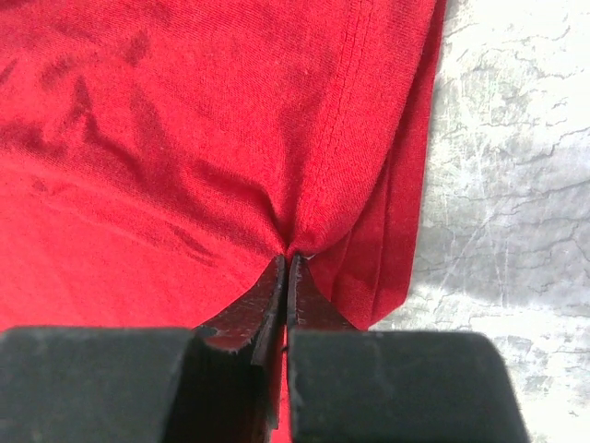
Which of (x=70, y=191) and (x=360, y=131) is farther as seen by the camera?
(x=70, y=191)

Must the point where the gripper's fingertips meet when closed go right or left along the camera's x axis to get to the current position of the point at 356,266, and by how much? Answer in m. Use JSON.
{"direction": "right", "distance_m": 0.028}

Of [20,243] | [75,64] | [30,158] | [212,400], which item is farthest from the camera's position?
[20,243]

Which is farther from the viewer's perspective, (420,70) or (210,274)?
(210,274)

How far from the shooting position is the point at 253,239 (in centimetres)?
16.1

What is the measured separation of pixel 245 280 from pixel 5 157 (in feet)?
0.46

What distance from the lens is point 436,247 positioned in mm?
139

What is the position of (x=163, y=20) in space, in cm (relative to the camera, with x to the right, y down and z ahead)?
(-5.2, -7.5, 13.6)

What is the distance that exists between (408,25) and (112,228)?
0.17m

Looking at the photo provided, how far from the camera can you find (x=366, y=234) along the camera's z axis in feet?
0.48

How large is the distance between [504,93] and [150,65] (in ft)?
0.43

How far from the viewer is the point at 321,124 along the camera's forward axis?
132 mm

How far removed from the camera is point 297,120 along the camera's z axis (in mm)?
135

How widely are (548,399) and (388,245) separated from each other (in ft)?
0.32

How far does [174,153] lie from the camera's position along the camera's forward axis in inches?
6.29

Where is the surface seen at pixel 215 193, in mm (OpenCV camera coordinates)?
(-38, -11, 158)

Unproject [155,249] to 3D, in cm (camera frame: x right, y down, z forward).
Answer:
(-7.6, 1.5, 18.6)

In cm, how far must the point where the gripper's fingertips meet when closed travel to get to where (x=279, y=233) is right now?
1.5

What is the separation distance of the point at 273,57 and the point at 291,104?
0.68 inches

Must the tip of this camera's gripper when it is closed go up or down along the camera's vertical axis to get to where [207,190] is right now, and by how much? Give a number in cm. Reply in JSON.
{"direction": "up", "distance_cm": 3.1}

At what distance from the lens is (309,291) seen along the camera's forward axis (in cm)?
10.4

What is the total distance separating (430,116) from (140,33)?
11.5cm

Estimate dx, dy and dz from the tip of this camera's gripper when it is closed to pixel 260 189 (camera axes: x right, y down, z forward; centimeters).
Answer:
(-1.2, -3.1, 0.4)

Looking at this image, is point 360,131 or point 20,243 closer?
point 360,131

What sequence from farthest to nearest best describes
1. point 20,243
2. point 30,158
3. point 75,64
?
point 20,243, point 30,158, point 75,64

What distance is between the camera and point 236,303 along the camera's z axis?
3.76 inches

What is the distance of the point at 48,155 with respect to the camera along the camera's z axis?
0.18 meters
